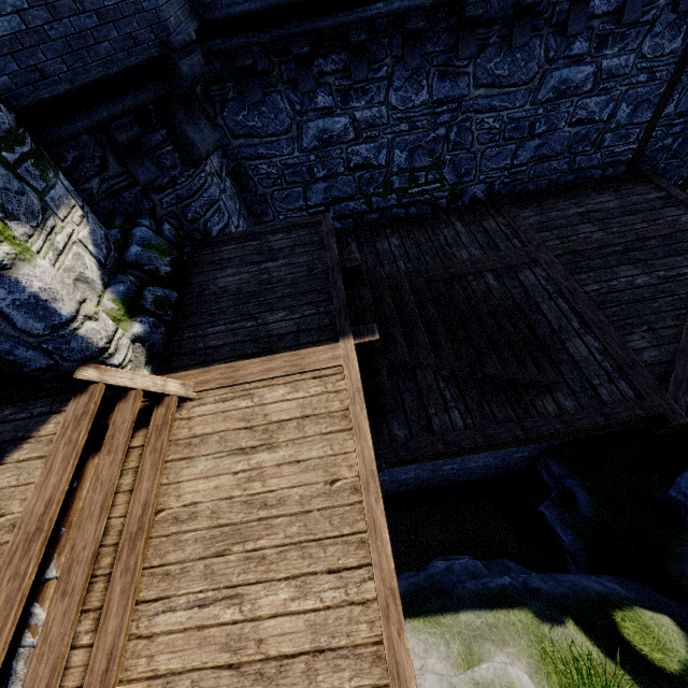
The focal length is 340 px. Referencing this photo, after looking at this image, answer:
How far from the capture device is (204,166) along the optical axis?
5.96 metres

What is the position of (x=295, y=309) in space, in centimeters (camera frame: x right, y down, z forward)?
(-65, -46, 455)

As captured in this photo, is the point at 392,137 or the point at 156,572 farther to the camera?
the point at 392,137

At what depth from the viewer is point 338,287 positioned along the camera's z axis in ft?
15.2

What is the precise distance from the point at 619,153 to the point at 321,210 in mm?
7369

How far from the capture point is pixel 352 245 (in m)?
8.58

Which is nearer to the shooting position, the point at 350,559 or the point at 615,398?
the point at 350,559

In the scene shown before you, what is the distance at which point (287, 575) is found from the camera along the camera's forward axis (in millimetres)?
2709

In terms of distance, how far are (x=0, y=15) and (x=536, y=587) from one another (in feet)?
29.0

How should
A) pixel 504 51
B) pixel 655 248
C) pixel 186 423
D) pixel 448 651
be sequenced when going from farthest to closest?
pixel 655 248, pixel 504 51, pixel 448 651, pixel 186 423

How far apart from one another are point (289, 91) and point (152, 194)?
3.47 meters

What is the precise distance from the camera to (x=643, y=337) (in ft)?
19.2

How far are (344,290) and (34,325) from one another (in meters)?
3.41

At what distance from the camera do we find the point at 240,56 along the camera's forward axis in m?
5.87

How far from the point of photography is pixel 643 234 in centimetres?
732

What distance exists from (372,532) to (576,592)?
13.0ft

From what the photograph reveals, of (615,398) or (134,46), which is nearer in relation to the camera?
(134,46)

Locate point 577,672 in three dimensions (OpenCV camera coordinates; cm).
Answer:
(245, 344, 361)

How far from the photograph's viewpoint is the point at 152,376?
3766 millimetres

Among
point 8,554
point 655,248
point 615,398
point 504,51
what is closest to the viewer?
point 8,554

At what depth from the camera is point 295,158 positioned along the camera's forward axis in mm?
7566

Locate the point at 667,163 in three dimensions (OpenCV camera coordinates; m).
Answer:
(8.23, -4.59, 8.77)

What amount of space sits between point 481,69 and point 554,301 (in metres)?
4.75
